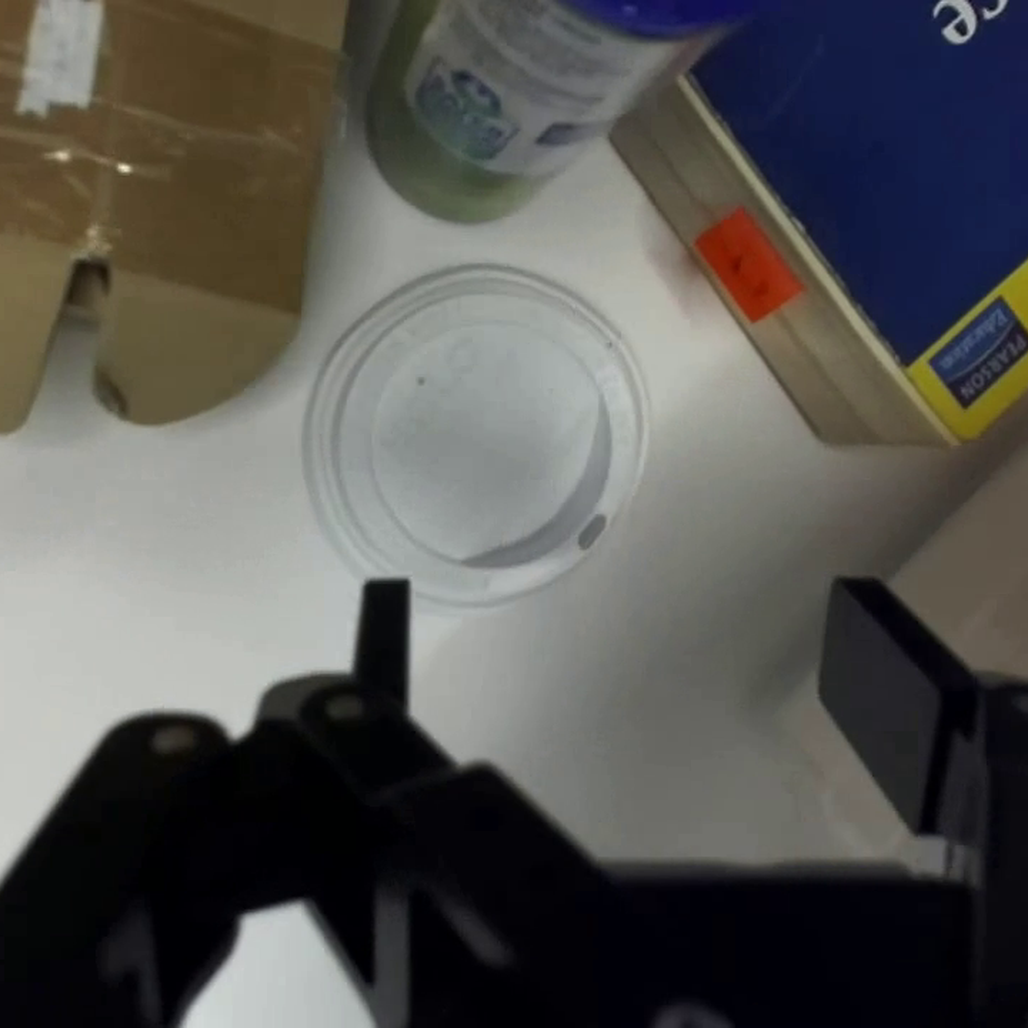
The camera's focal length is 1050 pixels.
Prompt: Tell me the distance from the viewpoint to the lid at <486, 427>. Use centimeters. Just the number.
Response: 27.9

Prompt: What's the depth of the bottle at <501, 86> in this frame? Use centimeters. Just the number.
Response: 19.0

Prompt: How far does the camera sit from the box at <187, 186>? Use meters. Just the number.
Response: 0.208

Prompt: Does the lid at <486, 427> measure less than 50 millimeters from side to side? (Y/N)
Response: N.

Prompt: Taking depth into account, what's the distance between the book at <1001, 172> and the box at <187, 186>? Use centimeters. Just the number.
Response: 19.4

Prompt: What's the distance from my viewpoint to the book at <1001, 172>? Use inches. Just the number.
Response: 10.0

